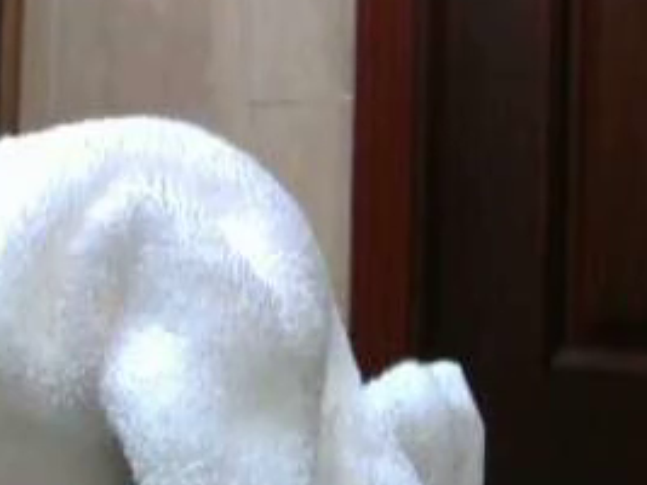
What's the camera's distance to point x=98, y=250? ~7.8 in.
What's the camera's distance to point x=391, y=122? ~32.5 in.
What's the camera's distance to point x=359, y=173? ~32.7 in.
What's the camera's distance to point x=226, y=93? ~35.4 in.
What's the camera's distance to point x=461, y=260? ~36.2 in.
What's the camera's distance to point x=621, y=153? ~35.0 in.
